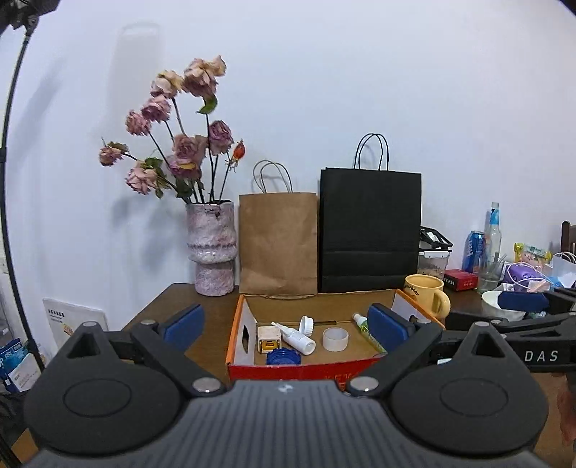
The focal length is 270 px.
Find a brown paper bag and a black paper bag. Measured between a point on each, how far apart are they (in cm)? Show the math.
Brown paper bag: pixel (277, 225), depth ≈ 68.1 cm
Black paper bag: pixel (369, 228), depth ≈ 62.7 cm
Offset in the image plane ≈ 22.3 cm
Depth offset = 68.1 − 62.7 = 5.4 cm
Distance = √(offset in the image plane² + depth offset²) = √(22.3² + 5.4²) = 22.9 cm
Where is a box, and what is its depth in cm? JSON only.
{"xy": [255, 311], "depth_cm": 51.7}
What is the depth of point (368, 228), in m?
0.627
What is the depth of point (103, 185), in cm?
73.0
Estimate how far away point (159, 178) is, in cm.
58.0
